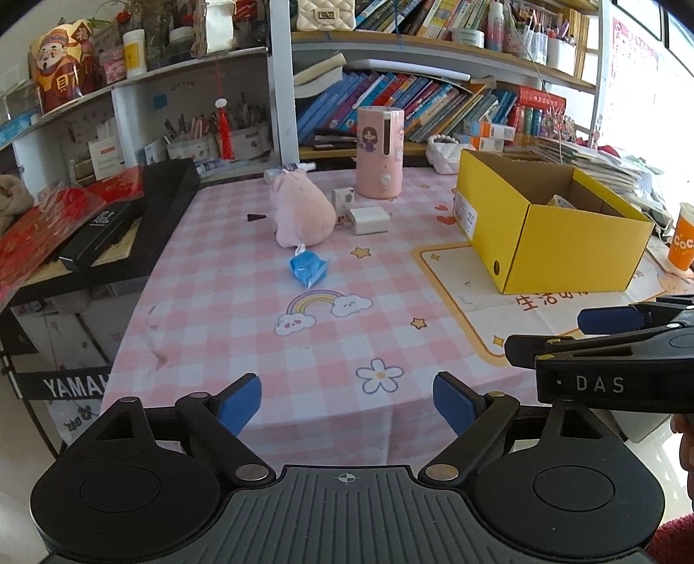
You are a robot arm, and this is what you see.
the spot at pixel [541, 324] vs the spot at pixel [440, 152] nearer - the spot at pixel [541, 324]
the spot at pixel [455, 306] depth value - 0.342 meters
camera range to the spot at pixel [176, 65] - 0.517 meters
the spot at pixel [281, 174] distance from viewpoint - 0.404 meters
distance to the spot at pixel [374, 260] minus distance to the spot at pixel [561, 243] - 0.104 meters
line length the spot at pixel [176, 65] to the spot at pixel [541, 324] - 0.851 meters
